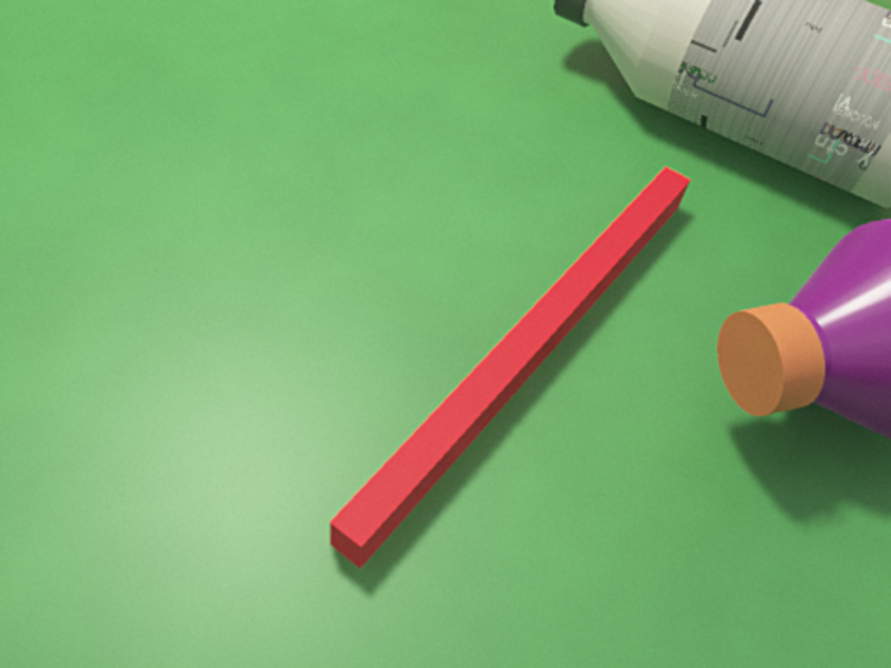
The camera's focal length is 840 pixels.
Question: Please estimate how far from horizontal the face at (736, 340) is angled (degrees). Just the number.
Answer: 90

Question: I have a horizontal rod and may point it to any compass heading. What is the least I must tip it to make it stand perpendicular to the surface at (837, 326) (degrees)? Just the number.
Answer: 56

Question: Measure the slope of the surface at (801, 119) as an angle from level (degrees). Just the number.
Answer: 85

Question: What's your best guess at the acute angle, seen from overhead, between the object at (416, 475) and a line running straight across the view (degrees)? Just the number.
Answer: 53

